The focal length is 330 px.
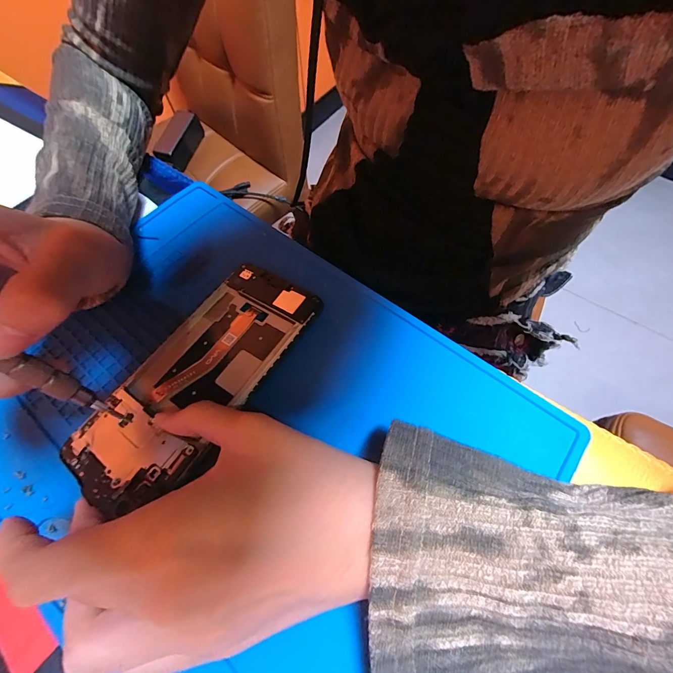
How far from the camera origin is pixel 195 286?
219 mm

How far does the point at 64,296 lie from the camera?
11.7 cm

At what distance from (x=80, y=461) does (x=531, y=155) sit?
0.978ft

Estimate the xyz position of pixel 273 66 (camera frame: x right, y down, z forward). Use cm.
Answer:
(-10.2, -43.6, 53.0)

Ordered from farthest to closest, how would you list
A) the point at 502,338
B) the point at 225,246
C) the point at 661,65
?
1. the point at 502,338
2. the point at 225,246
3. the point at 661,65

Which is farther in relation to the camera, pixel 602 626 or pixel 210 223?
pixel 210 223

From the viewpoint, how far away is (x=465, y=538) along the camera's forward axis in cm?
11.4

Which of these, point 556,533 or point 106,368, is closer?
point 556,533

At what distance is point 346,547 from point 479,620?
0.176 feet

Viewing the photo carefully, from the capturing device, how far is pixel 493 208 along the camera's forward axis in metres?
0.268

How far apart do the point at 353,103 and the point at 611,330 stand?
1188 millimetres

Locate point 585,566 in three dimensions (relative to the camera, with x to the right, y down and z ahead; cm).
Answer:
(8.2, 7.6, 10.8)

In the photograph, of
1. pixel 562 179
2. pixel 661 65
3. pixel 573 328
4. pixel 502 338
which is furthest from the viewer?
pixel 573 328

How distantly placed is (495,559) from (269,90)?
687 mm

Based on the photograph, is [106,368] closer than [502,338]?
Yes

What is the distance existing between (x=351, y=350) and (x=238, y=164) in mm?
743

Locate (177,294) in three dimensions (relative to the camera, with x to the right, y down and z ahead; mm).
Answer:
(-105, -28, 216)

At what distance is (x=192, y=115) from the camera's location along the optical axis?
0.725m

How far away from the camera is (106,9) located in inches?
9.23

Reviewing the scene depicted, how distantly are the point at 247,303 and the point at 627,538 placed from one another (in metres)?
0.205

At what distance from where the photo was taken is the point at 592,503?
0.142 m

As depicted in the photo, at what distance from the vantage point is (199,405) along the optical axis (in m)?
0.155

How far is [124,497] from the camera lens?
0.495 feet
